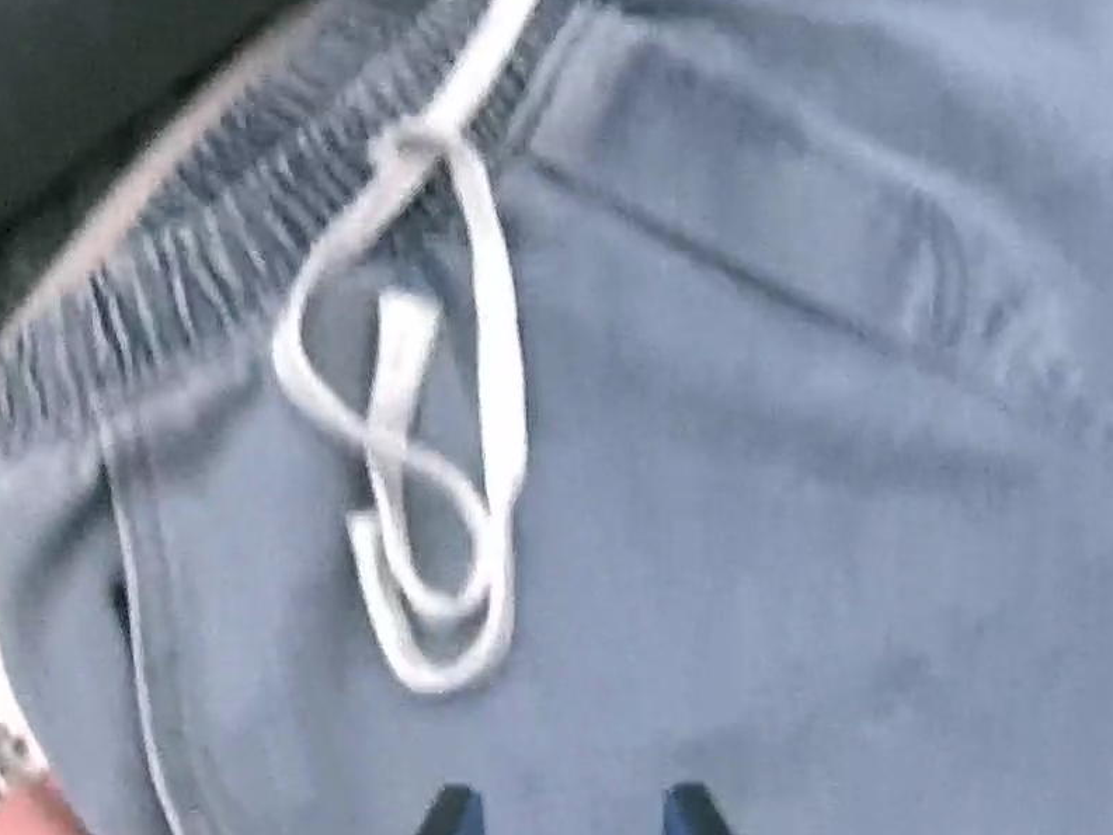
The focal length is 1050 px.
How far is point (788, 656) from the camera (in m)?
0.221
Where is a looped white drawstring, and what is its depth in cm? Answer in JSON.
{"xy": [420, 143], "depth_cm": 23.8}
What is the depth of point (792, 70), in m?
0.246
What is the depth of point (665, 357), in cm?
23.3
